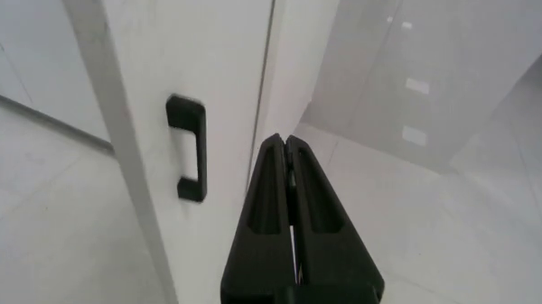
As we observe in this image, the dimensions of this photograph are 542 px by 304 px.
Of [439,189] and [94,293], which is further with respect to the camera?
[439,189]

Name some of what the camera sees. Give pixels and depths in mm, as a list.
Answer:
- black handle (189, 161): 243 mm

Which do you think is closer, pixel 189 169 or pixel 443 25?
pixel 189 169

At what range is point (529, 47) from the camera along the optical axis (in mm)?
867

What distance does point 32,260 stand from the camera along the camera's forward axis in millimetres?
747

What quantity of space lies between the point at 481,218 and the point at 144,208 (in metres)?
1.179

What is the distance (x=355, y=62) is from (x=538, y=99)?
1259 millimetres

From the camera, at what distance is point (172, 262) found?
259mm

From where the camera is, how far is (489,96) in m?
0.983

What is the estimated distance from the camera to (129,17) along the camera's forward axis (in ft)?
0.412

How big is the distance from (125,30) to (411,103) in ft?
3.742

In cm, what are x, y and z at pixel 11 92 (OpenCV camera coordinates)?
(-93.9, -21.6, 102.2)

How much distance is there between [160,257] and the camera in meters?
0.250

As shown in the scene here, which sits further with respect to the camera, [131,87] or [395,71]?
[395,71]

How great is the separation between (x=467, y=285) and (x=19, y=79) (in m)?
1.539

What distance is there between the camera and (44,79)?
2.871ft

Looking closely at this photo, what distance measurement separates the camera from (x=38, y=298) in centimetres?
68.7

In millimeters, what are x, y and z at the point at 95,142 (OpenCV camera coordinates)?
(-647, -33, 1055)
